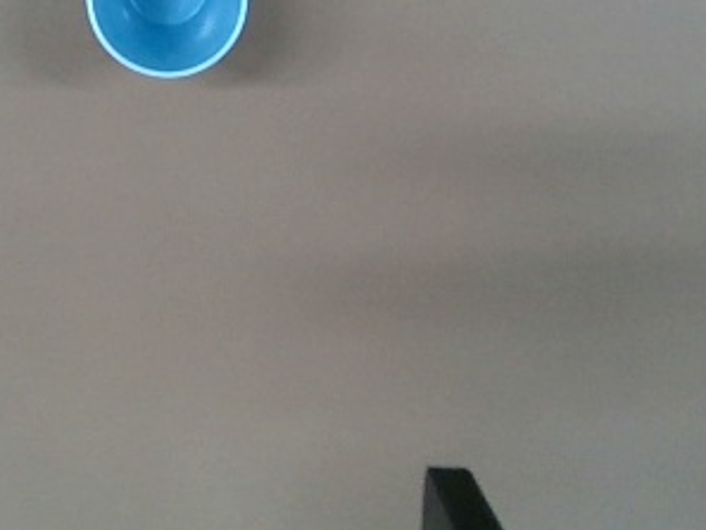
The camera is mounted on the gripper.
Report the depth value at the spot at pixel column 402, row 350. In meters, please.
roughly 0.642 m
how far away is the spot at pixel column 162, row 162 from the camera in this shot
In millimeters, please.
roughly 567 mm
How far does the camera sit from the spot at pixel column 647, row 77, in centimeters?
roughly 59.8 cm
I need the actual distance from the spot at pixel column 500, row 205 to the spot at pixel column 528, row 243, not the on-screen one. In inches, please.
roughly 1.3 in
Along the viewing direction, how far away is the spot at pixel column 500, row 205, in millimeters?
roughly 614 mm
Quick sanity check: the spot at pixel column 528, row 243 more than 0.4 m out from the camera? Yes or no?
yes
